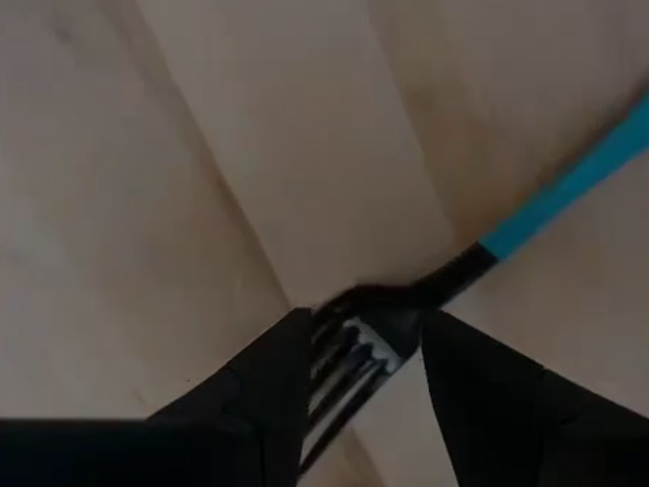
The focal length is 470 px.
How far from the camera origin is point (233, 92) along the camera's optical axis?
0.371 ft

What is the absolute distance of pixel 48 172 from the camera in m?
0.116

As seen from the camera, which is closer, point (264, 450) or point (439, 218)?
point (264, 450)

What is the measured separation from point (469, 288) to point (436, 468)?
61 millimetres

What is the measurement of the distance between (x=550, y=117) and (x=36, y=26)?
0.409 ft

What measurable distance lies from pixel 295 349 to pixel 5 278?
0.295 feet

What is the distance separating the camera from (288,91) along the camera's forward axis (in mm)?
113

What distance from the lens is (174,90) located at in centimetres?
11.2

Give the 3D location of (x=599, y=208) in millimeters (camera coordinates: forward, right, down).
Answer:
(124, 74, -10)

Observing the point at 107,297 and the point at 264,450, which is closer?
the point at 264,450

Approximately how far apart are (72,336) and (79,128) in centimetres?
5.6

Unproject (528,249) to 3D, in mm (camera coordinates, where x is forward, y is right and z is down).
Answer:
(127, 56, 2)

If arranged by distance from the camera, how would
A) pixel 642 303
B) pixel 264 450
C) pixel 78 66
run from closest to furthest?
pixel 264 450
pixel 78 66
pixel 642 303

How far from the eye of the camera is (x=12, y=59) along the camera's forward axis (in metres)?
0.109

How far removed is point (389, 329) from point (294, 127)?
60 millimetres

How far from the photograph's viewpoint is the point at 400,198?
0.122m

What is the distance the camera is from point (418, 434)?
5.58 inches

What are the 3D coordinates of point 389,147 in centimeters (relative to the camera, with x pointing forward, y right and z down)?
(11.8, 1.6, -2.4)

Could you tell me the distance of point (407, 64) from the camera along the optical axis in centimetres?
11.3

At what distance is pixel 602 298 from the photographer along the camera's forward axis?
0.132 meters

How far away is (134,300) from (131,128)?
0.148ft

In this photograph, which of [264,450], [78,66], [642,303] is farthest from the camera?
[642,303]
